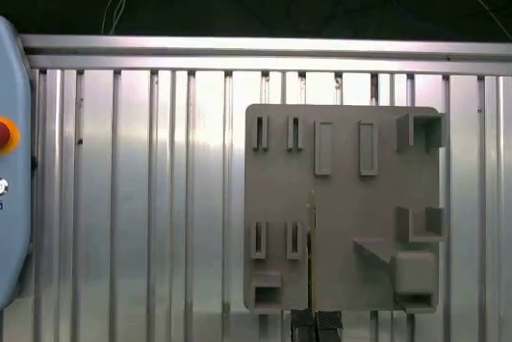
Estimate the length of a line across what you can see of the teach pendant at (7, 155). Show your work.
Real size ≈ 28.0 cm
Edge pixels: (7, 21), (7, 304)
Size in the image = 304 − 21 = 283 px
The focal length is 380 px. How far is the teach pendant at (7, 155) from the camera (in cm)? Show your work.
Depth = focal length × real size / size in the image = 380 × 28.0 / 283 = 37.6 cm
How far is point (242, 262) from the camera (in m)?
0.41
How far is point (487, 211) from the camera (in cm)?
41.6
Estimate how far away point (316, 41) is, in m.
0.42
